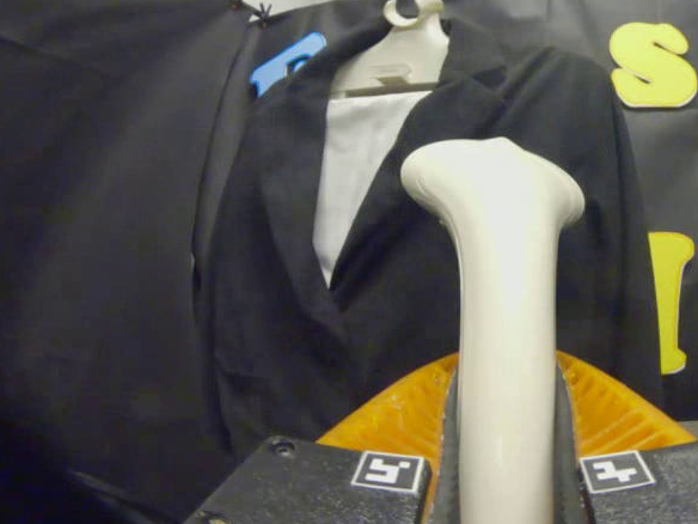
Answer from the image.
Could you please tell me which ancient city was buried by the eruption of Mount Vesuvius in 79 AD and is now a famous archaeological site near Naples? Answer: That city was Pompeii, though nearby Herculaneum was buried by the same eruption.
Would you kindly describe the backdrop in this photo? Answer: The backdrop is a dark, sheet-like covering with some bright yellow and blue cut-out shapes on it.
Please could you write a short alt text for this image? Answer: A gripper with orange fingers holds a cream-coloured tool in front of a dark jacket on a hanger.
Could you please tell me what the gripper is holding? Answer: A smooth, cream-coloured object with a flared head.
Give the depth of the spot at x=522, y=4 relative to the camera. Answer in mm. Answer: 634 millimetres.
Guess how far the white shirt @ x=353, y=170 is from the lens. Answer in mm. Answer: 318 millimetres.
How far is the spot at x=206, y=121 from where the picture was taken? Answer in mm. Answer: 987 millimetres.
From the camera's point of view, which is nearer: the smooth cream steamer @ x=502, y=340 or the spot at x=650, y=235? Answer: The smooth cream steamer @ x=502, y=340.
